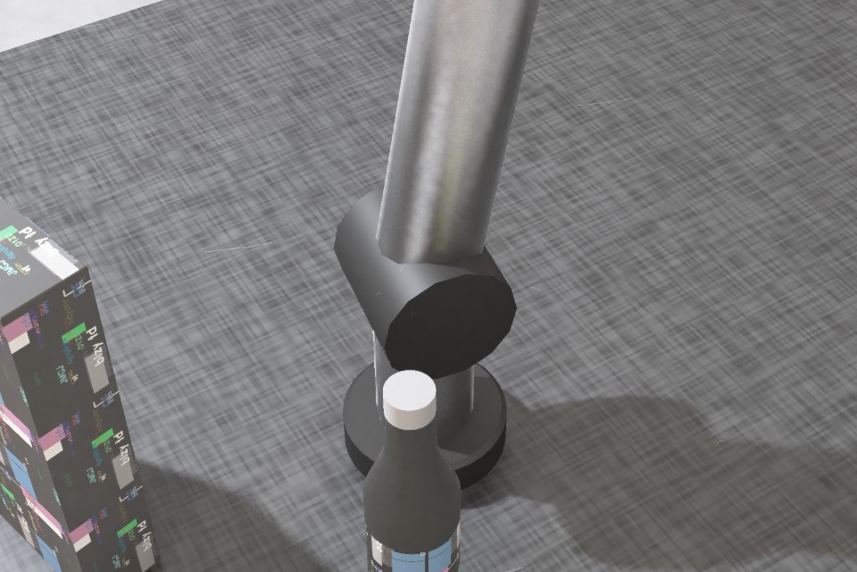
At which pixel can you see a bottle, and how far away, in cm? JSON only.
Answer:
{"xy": [411, 486], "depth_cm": 81.4}

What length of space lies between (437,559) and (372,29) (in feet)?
2.381

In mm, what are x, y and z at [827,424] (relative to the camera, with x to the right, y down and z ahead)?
(305, 105, 1061)

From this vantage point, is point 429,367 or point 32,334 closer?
point 32,334

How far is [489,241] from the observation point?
1.207 metres

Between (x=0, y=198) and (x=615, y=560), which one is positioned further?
(x=615, y=560)

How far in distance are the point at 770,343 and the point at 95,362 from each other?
1.840 ft

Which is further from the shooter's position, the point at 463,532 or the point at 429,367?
the point at 463,532

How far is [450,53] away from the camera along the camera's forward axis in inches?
30.84

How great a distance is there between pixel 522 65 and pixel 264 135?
54.8 centimetres

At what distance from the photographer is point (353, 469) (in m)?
1.033

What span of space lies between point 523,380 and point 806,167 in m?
0.375

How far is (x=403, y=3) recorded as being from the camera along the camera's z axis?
57.87 inches

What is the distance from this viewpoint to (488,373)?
3.462ft

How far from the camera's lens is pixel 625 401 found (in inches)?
42.43

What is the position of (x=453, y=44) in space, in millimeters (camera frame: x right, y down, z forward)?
(14, -136, 779)

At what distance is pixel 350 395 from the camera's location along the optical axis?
1.038m

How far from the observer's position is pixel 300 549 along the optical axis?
0.983 m
